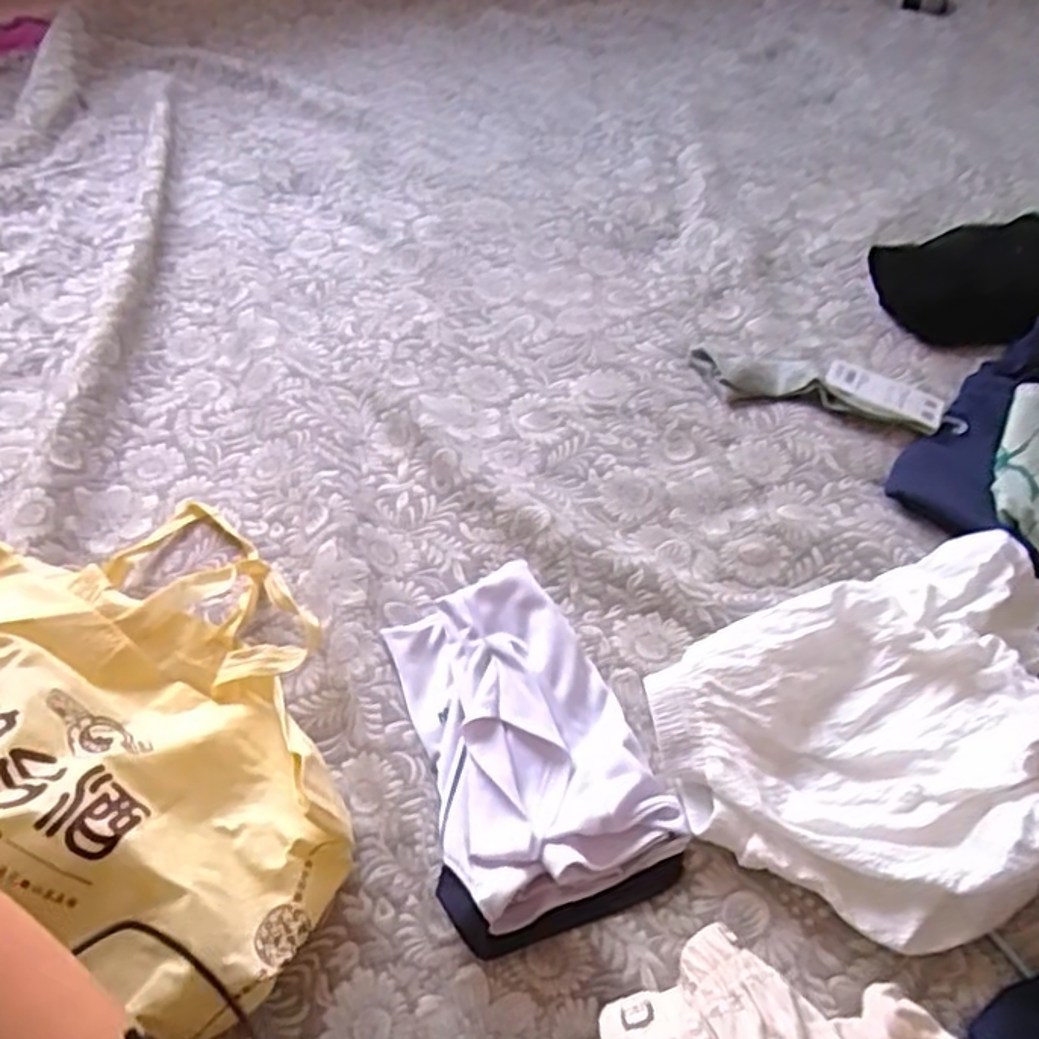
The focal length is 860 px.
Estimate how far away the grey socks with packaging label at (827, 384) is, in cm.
80.3
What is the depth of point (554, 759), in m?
0.56
